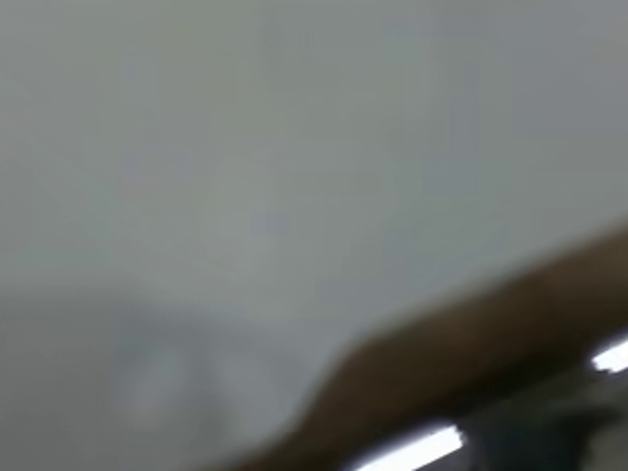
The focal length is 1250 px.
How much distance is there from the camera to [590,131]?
1.797 feet

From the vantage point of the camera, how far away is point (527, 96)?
0.54 m

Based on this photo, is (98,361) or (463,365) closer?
(98,361)

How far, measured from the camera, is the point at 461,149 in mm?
539

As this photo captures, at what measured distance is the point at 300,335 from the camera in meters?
0.53

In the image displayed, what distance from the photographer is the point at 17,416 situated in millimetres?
507

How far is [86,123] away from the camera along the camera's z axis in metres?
0.52

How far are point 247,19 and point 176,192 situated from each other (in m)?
0.08

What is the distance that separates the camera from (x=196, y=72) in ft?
1.71

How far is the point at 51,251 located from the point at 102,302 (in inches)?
1.17

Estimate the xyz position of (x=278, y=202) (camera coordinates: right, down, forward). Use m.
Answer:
(-0.015, -0.014, 0.526)

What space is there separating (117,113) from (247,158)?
5.8 centimetres

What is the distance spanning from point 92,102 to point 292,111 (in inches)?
3.30

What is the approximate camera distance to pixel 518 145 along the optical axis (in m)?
0.54

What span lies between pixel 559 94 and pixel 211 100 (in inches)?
5.96

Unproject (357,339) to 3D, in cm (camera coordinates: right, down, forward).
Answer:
(1.9, 4.4, 53.0)

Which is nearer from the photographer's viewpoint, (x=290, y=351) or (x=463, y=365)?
(x=290, y=351)

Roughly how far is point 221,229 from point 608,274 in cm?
86.5

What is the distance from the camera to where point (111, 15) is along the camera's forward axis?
0.52m

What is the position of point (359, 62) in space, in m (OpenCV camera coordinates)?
(0.020, -0.074, 0.533)
